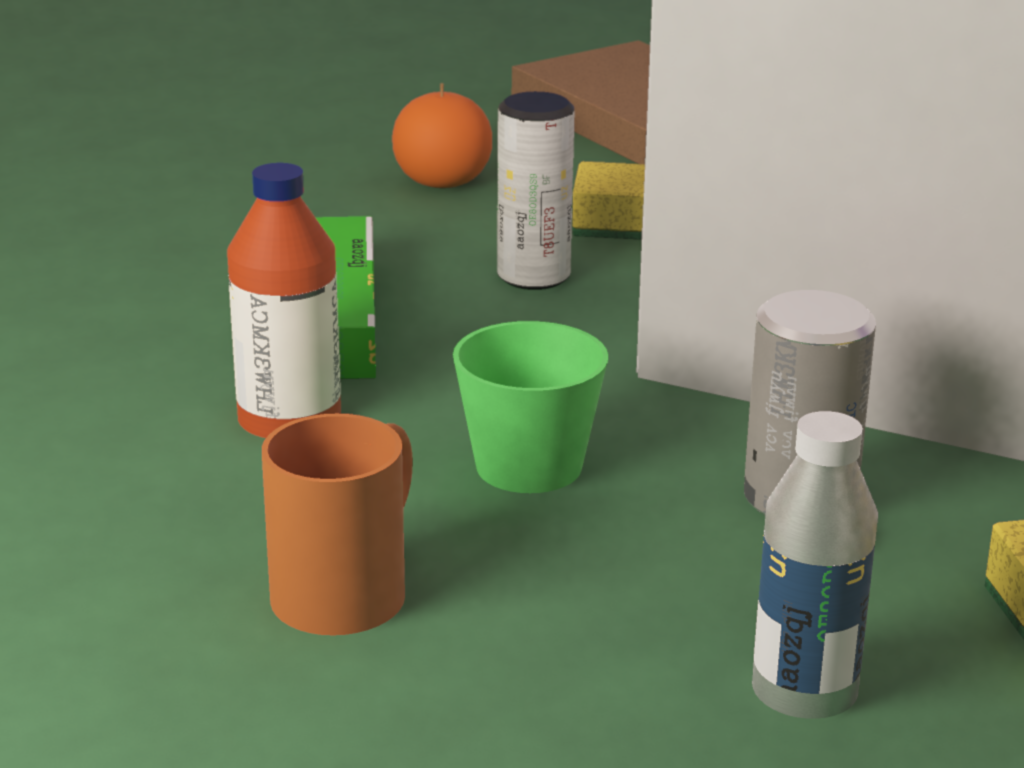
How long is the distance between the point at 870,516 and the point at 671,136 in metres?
0.358

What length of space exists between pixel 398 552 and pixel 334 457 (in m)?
0.066

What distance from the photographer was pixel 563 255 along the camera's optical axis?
4.578 feet

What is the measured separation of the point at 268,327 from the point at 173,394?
12.0cm

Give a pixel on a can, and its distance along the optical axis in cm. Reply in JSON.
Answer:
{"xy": [535, 189], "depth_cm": 136.1}

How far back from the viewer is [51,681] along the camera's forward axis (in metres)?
0.978

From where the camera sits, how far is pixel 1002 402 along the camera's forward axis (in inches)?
46.33

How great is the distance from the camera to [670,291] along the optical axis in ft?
4.080

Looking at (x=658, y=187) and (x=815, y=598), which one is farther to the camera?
(x=658, y=187)

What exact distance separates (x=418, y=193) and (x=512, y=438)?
48.4 centimetres

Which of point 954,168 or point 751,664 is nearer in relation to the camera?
point 751,664

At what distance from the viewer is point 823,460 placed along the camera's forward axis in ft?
2.965

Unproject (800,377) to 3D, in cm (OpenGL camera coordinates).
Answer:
(15.8, 0.4, -107.1)

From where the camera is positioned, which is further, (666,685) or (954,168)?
(954,168)

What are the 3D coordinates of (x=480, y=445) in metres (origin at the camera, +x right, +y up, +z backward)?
(-0.018, -0.036, -1.143)

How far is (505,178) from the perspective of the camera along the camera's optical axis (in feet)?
4.492

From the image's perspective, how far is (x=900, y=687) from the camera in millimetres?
980

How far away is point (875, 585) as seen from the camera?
1063mm
